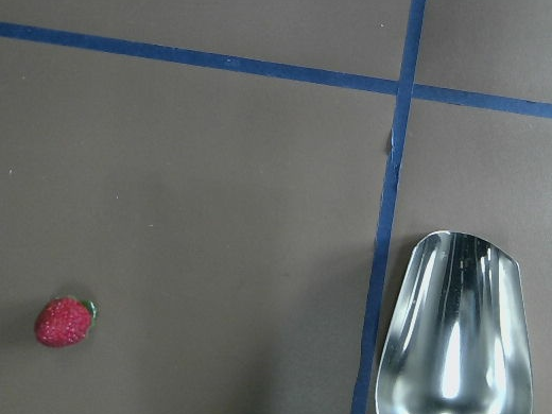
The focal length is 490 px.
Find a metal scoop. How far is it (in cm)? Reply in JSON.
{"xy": [456, 359], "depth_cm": 32.1}
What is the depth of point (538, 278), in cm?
34.3
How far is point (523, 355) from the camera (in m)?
0.332
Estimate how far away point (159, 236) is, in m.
0.334
